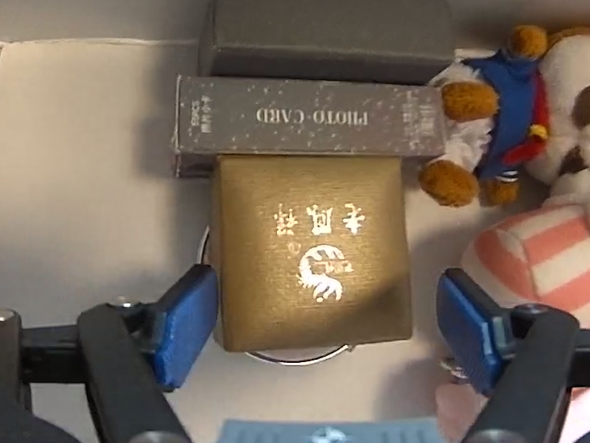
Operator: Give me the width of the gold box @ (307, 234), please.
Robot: 5.9 cm
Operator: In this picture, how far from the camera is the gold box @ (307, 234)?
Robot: 16.9 cm
